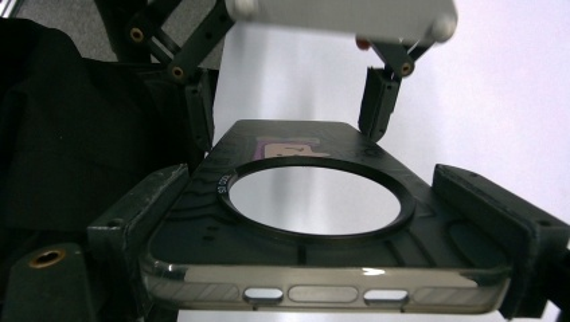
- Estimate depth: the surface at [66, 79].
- Somewhere near 9.8 in.
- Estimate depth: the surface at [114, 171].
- Somewhere near 9.9 in.
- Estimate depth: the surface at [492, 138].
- Somewhere near 11.4 in.
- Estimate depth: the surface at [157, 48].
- Somewhere near 5.4 in.
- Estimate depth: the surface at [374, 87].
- Somewhere near 6.4 in.
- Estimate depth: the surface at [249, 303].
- Somewhere near 2.3 in.
